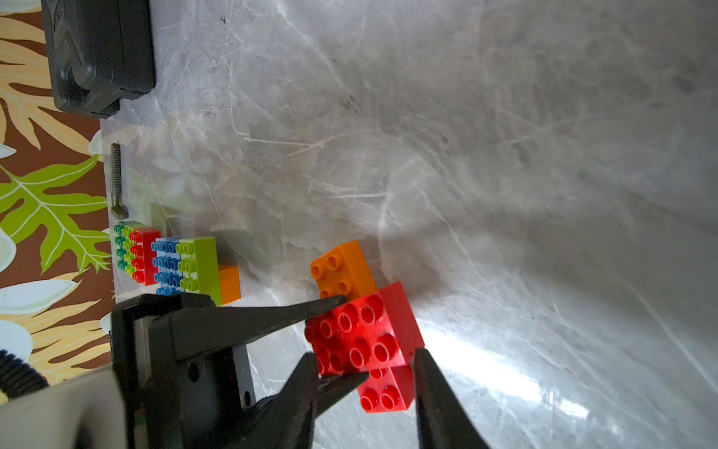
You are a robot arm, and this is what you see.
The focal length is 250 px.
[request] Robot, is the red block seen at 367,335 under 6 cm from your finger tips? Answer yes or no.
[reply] Yes
